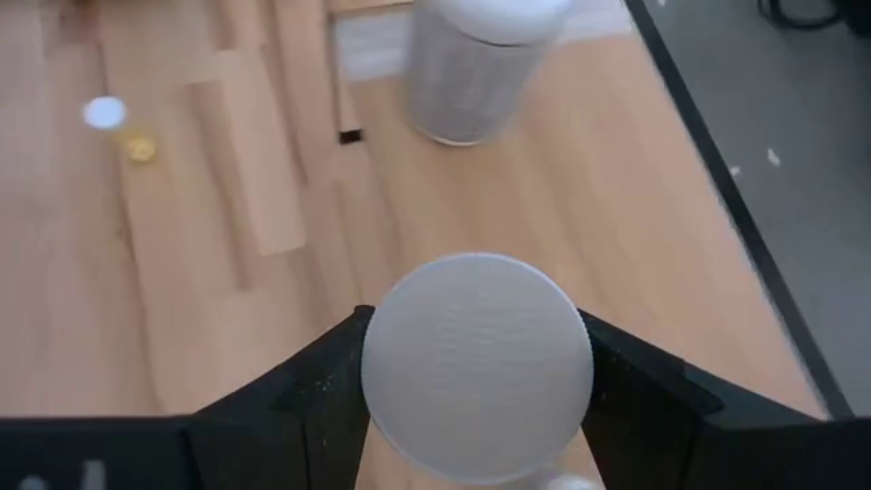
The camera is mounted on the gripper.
To reach the ribbed white cap at [500, 21], the round white cap at [104, 113] would have to move horizontally in the image, toward the right.
the depth move for the round white cap at [104, 113] to reach the ribbed white cap at [500, 21], relative to the camera, is closer
